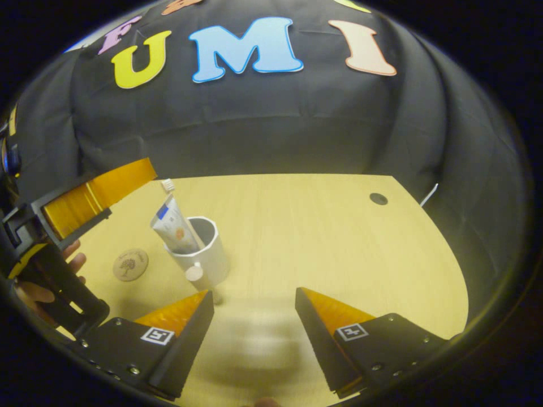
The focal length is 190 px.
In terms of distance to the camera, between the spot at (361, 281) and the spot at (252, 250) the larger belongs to the spot at (252, 250).
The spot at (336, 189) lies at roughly 0.47 meters from the camera.
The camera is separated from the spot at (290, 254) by 0.30 meters.
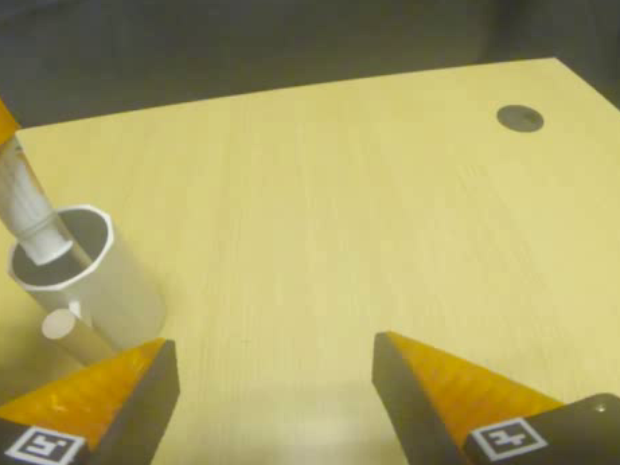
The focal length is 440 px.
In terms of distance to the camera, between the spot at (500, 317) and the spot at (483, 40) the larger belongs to the spot at (483, 40).
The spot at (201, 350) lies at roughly 0.28 meters from the camera.
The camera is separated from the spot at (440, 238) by 0.33 meters.
